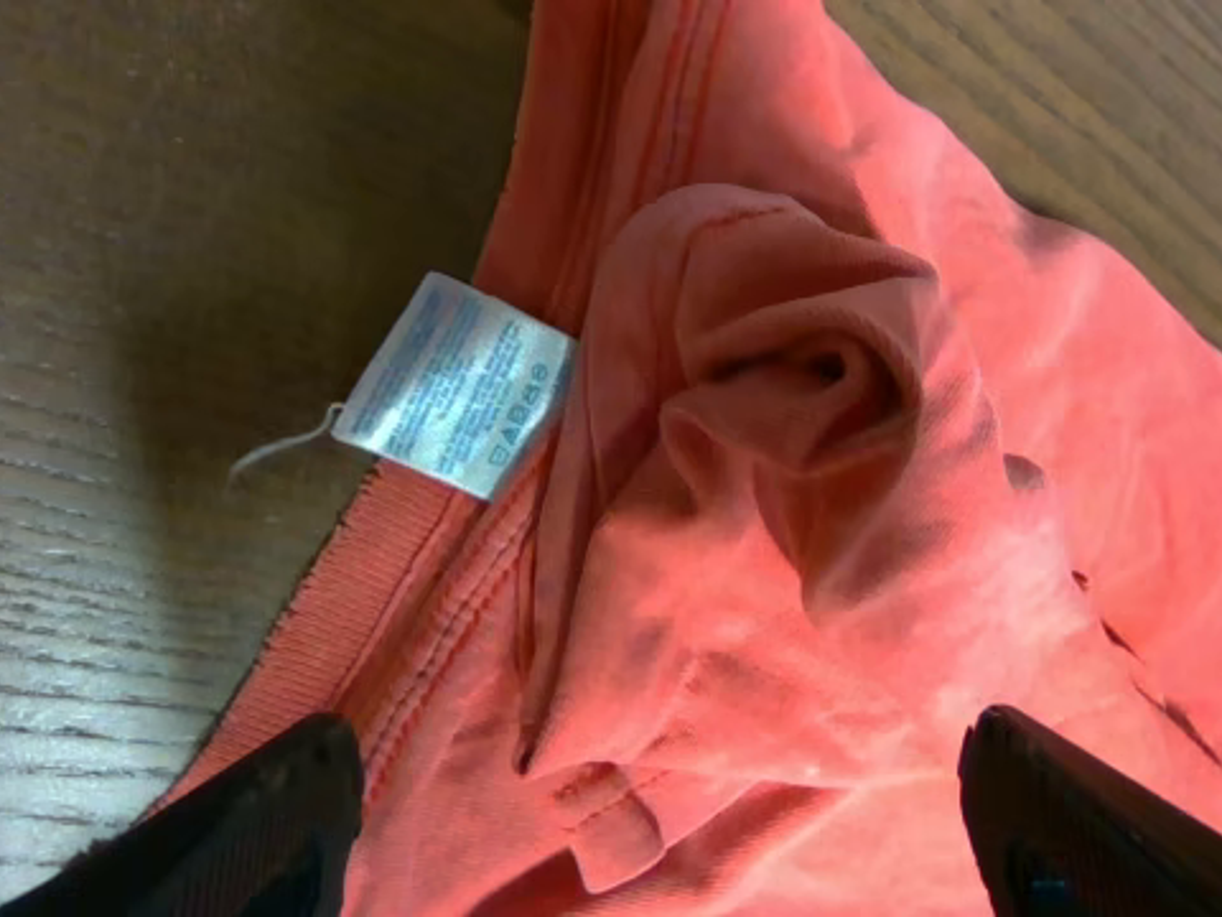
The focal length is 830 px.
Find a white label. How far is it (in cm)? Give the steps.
Pixel: (462, 385)
Edge pixels: (416, 471), (504, 304)
Span in pixels = √((504 - 416)² + (471 - 304)²) = 189 px
True span ≈ 3.1 cm
Distance from the camera = focal length · true span / span in pixels = 830 · 3.1 / 189 = 13.6 cm
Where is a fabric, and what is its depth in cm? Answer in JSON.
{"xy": [915, 495], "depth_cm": 13.7}
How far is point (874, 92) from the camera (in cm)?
16.4
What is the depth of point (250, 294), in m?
0.13
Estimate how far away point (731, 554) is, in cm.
14.3
